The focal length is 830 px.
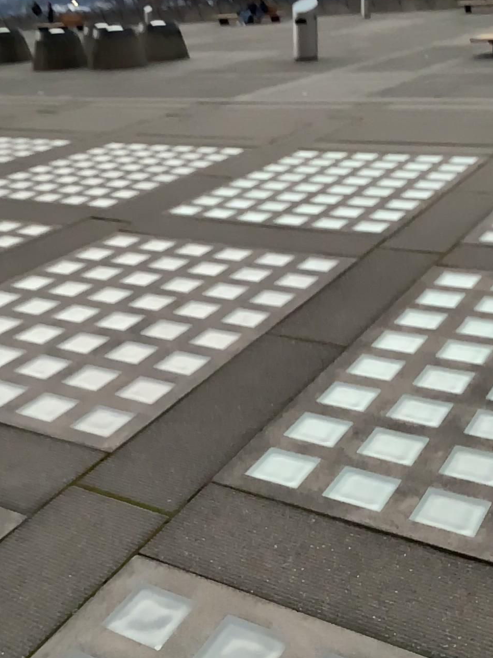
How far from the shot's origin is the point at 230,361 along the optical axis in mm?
3477

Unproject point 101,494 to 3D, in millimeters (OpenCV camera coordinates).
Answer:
(-457, 521, 2607)

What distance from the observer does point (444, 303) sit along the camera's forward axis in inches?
154

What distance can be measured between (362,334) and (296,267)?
3.18ft

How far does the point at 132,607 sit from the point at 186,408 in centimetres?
108

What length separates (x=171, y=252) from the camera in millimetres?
4899

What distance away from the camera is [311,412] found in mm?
3047

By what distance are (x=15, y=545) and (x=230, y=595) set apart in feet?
2.19

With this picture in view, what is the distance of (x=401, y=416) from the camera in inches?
117

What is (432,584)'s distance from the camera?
215cm

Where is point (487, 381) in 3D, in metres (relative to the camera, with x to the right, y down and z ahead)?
(0.91, 0.20, 3.18)

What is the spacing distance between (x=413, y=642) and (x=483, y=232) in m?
3.29

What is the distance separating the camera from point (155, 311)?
4.07 metres

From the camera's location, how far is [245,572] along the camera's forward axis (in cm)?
223

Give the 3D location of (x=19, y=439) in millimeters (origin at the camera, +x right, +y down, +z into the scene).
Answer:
(-814, 397, 2950)

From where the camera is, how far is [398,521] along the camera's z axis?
2413 mm
